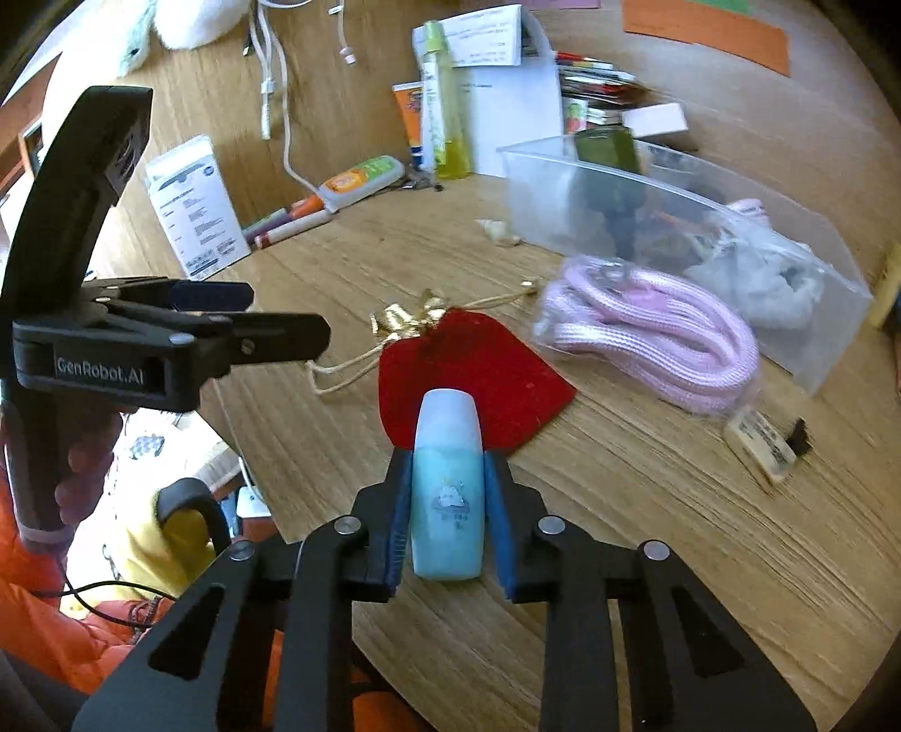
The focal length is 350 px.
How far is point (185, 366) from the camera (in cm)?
6.7
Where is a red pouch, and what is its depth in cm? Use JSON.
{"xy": [471, 354], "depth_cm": 16.1}
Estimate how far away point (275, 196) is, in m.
0.344
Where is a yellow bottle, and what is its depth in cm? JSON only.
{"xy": [439, 82], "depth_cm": 29.2}
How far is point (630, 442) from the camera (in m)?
0.129
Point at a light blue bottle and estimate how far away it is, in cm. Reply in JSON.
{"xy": [449, 468], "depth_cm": 10.8}
